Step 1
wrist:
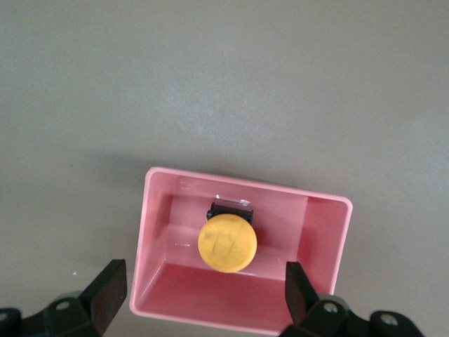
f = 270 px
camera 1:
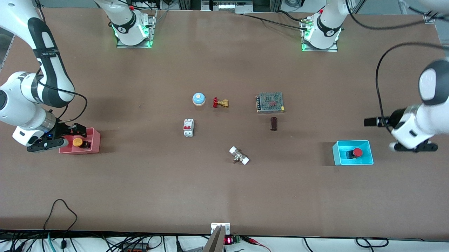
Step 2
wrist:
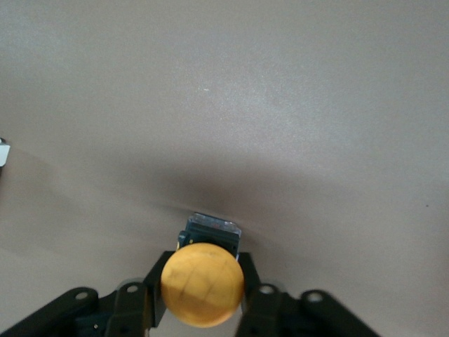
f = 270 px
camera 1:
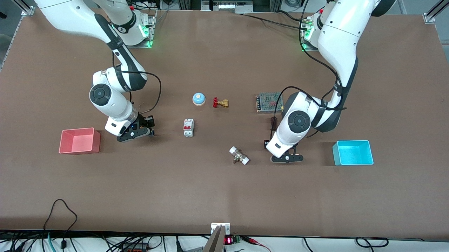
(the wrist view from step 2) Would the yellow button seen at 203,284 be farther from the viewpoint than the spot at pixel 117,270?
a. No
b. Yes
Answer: a
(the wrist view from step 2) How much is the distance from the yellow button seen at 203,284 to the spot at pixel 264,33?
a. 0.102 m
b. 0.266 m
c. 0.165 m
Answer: c
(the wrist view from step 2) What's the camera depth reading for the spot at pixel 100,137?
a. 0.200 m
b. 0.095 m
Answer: a
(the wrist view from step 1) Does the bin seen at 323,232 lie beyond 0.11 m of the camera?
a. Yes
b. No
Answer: a
